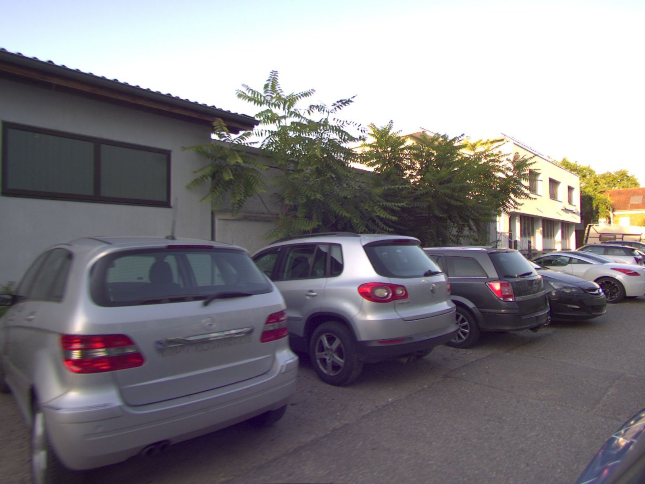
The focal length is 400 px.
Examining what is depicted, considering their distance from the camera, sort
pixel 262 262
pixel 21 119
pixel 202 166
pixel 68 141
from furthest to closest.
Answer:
pixel 202 166
pixel 68 141
pixel 21 119
pixel 262 262

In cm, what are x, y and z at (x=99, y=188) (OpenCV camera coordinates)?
(-360, -83, 628)

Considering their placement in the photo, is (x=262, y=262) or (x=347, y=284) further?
(x=347, y=284)

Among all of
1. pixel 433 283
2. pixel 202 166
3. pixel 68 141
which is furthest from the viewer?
pixel 202 166

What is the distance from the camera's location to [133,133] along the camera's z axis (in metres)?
6.70

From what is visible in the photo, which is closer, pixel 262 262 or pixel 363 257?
pixel 262 262

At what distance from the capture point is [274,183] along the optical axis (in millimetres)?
7888

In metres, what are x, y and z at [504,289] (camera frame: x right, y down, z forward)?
(2.50, 0.63, 5.65)

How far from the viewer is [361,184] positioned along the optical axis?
954 cm

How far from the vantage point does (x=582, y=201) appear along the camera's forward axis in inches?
1677

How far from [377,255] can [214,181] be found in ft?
13.5

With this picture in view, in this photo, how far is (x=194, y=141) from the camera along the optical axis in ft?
24.7

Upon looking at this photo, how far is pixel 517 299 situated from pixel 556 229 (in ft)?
126

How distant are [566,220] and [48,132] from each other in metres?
45.9

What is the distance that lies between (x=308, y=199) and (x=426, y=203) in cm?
343

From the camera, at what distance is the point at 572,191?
41.3 metres

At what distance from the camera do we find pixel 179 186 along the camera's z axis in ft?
23.9

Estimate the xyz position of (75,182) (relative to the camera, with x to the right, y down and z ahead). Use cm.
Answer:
(-386, -90, 605)

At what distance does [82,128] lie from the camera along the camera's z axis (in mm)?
6099

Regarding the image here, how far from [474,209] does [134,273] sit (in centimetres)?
1050

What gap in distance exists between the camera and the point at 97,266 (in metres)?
2.43

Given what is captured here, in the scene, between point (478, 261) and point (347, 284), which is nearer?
point (347, 284)

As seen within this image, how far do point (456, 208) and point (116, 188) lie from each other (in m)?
8.53
